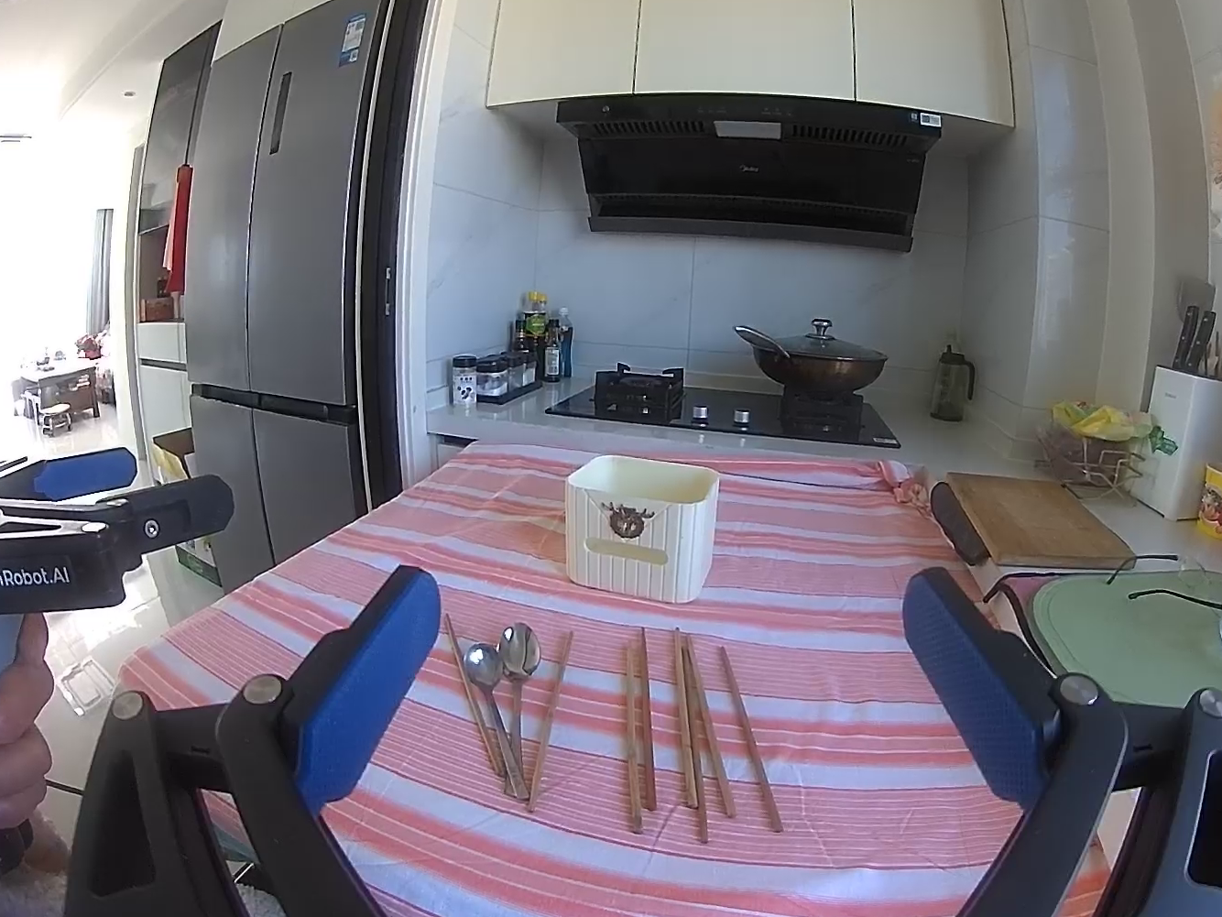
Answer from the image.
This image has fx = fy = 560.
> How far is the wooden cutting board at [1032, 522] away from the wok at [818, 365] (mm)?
About 592 mm
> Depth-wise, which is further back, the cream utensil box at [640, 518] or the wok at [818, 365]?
The wok
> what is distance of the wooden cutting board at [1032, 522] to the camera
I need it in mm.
About 637 mm
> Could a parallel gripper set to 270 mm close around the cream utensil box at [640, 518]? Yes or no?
Yes
